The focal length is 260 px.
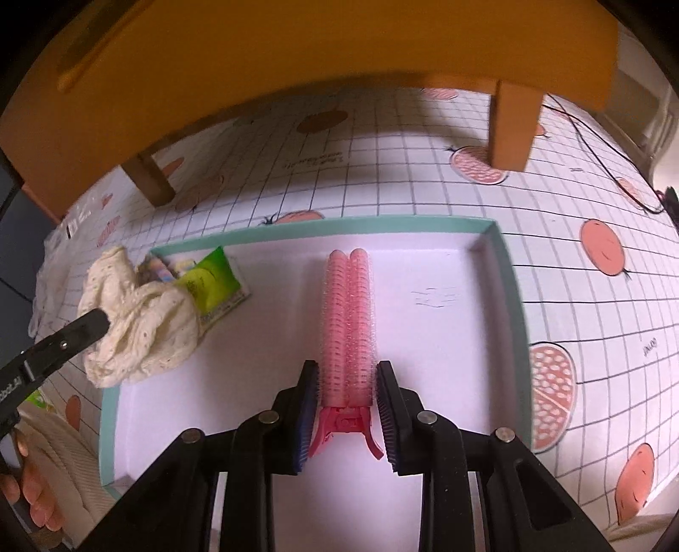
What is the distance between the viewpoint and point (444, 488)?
4.6cm

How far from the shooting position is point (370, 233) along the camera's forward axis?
0.579 feet

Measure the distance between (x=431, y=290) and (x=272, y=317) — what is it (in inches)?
4.13

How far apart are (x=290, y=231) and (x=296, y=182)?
0.287 feet

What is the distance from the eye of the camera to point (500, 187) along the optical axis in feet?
0.63

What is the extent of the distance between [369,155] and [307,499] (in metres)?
0.29

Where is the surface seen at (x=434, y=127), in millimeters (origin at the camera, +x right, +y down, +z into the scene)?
(113, -194, 255)

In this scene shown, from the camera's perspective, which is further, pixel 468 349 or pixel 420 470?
pixel 468 349

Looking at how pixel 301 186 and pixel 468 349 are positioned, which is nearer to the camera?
pixel 468 349

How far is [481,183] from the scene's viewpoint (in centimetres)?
19.8

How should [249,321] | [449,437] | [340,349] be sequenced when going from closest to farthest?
[449,437]
[340,349]
[249,321]

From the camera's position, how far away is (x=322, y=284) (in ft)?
0.57

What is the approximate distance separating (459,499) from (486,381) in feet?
0.34

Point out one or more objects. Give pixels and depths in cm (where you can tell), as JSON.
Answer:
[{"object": "green packet", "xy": [210, 280], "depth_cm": 18.2}, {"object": "tray", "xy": [348, 225], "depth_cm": 17.5}, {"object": "cloth", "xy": [144, 336]}, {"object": "pink hair roller clip", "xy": [348, 323], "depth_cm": 13.1}, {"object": "black cable", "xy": [600, 163]}, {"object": "cabinet leg", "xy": [513, 123], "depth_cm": 15.6}]

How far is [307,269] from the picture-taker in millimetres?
182

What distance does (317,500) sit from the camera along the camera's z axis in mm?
114

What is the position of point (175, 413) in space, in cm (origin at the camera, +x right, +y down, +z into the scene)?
(-11.9, 8.9, 14.5)

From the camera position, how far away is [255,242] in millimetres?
192
